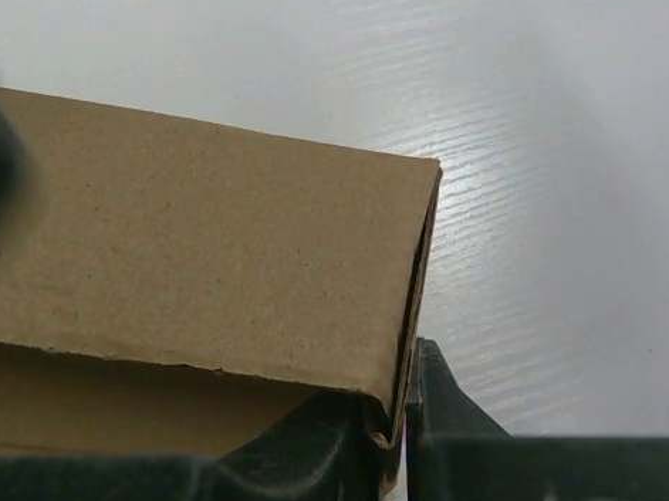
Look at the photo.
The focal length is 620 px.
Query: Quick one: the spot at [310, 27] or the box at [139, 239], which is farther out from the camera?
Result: the spot at [310, 27]
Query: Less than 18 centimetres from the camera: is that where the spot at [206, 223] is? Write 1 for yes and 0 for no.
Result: 1
